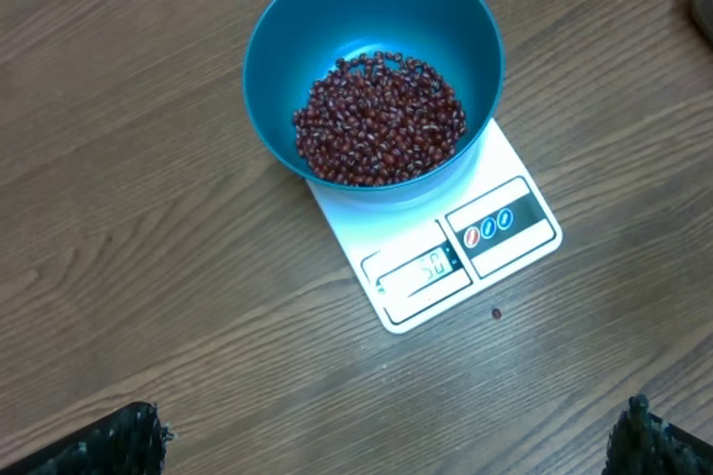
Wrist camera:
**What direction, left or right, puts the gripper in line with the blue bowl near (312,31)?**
That's left.

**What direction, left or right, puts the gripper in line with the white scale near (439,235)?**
That's right.

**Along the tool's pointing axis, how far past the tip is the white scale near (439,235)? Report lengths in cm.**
Something like 26.1 cm.

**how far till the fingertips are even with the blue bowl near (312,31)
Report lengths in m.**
Something like 0.319 m.

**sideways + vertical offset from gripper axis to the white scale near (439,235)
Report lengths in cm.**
You'd move 3.4 cm right and 6.6 cm down.

